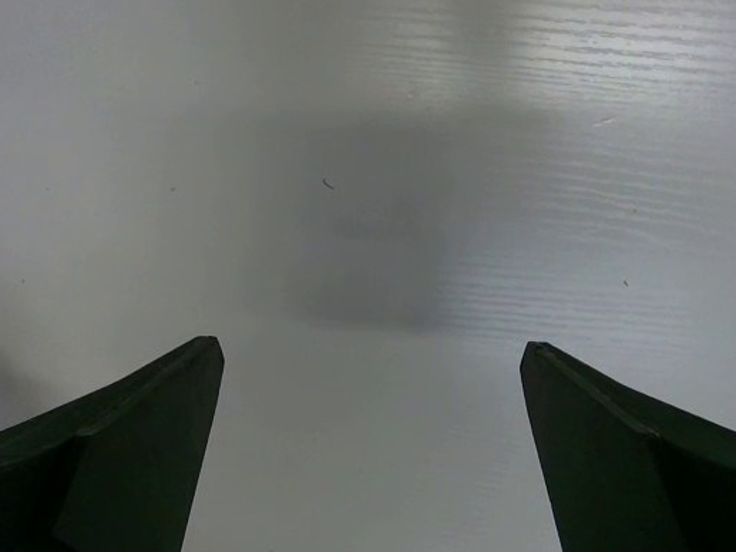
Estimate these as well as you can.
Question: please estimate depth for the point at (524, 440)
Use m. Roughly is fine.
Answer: 0.28 m

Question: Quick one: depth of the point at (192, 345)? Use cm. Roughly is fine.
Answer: 14 cm

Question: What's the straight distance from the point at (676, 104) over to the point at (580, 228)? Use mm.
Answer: 59 mm

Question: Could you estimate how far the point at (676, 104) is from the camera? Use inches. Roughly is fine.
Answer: 8 in

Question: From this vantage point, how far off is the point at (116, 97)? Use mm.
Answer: 250 mm

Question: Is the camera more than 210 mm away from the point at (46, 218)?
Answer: yes

